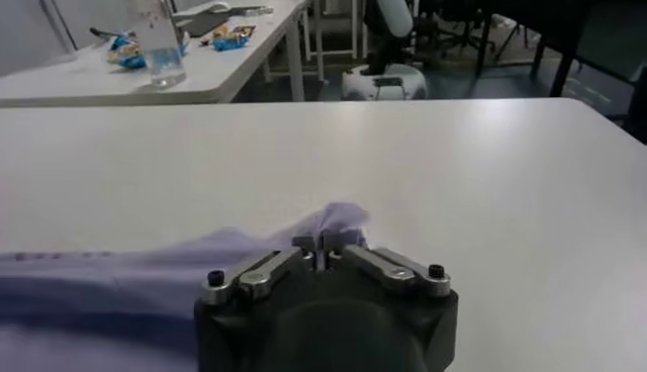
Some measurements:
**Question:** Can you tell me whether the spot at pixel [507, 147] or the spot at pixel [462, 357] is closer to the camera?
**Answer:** The spot at pixel [462, 357]

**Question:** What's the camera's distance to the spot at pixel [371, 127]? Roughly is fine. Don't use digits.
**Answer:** Forty-six centimetres

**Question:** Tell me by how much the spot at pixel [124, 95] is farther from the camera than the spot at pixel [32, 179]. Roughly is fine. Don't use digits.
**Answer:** Twenty-three centimetres

